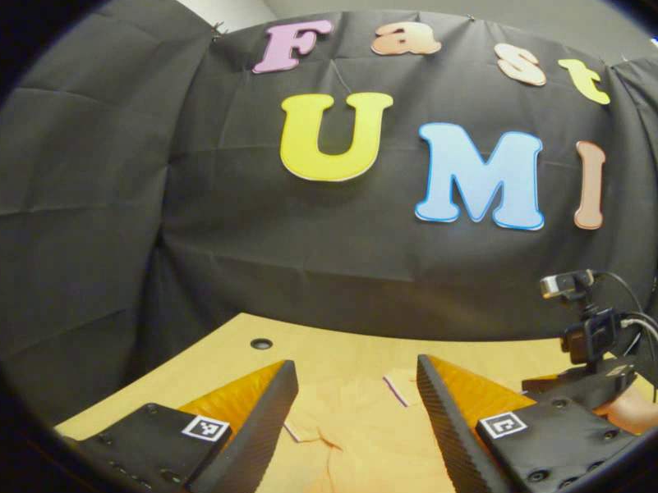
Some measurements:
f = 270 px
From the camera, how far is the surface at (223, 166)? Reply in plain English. I'd estimate 797 millimeters.
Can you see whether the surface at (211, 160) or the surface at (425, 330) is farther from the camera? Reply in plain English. The surface at (211, 160) is more distant.
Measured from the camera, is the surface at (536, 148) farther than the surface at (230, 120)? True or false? False.
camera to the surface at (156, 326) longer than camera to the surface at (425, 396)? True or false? True.
